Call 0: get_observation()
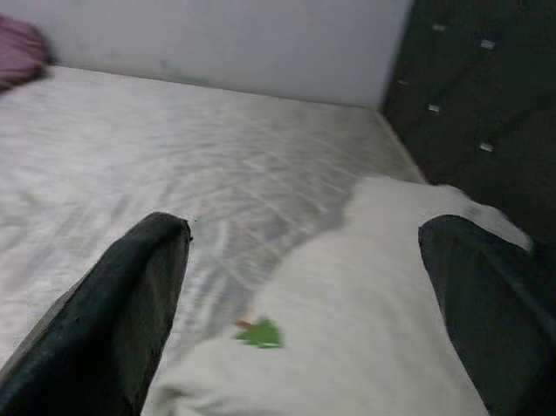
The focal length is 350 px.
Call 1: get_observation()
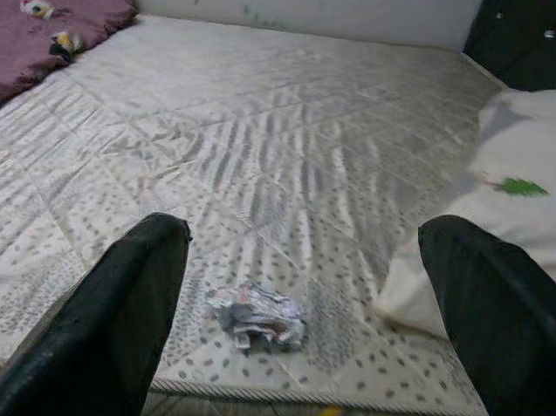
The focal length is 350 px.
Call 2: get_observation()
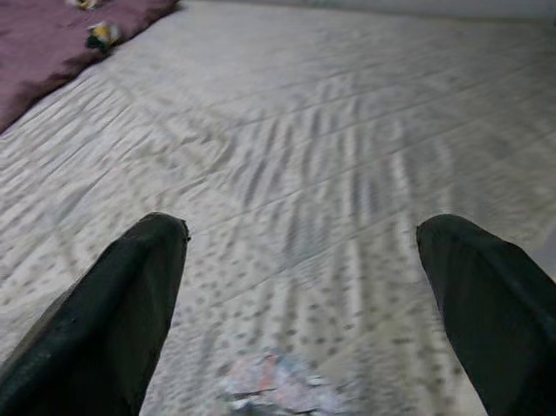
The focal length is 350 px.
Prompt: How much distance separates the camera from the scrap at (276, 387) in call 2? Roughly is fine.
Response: Around 263 mm.

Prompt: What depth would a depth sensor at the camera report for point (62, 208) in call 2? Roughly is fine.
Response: 443 mm from the camera.

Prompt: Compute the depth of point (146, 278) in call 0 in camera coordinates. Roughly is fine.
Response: About 69 mm from the camera.

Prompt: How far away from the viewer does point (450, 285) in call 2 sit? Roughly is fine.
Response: I'd estimate 88 mm.

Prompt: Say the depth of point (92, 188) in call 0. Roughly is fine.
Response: Its depth is about 729 mm.

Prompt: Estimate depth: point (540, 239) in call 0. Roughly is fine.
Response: Approximately 569 mm.

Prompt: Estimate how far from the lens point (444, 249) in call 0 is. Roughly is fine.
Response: Point (444, 249) in call 0 sits about 92 mm away.

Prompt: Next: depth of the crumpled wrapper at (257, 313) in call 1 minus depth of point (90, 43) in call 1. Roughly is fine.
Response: Depth difference is -630 mm.

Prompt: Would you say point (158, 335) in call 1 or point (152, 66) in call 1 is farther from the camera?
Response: That would be point (152, 66) in call 1.

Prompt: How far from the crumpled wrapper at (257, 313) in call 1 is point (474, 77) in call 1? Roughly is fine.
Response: Roughly 1128 mm.

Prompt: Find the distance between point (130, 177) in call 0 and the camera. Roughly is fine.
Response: Looks like 780 mm.

